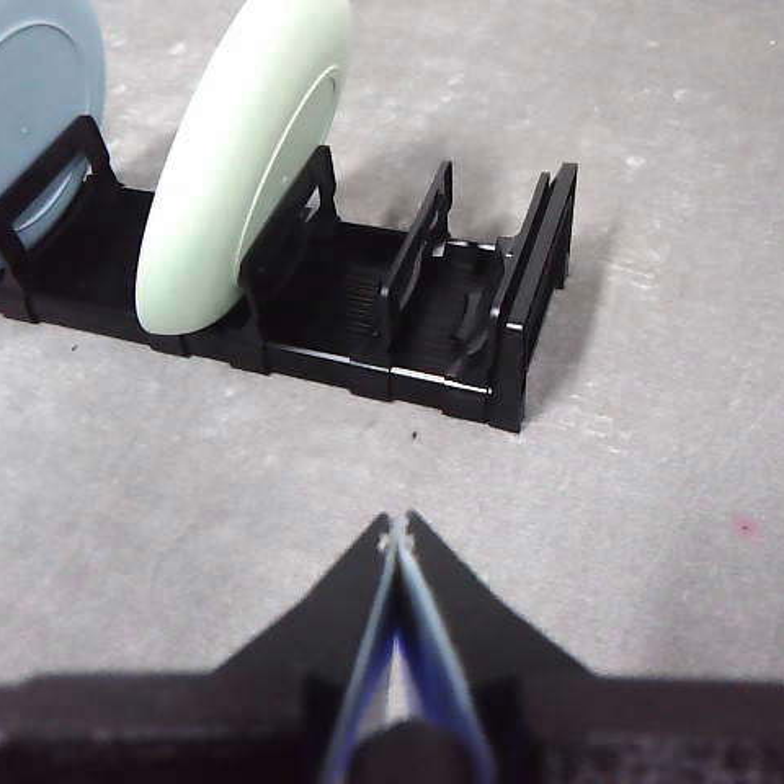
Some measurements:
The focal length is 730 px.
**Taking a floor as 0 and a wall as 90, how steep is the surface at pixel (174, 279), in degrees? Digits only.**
72

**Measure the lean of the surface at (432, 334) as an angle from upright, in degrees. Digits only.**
85

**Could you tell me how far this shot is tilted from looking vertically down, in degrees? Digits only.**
38

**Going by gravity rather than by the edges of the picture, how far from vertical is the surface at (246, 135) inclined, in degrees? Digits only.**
1

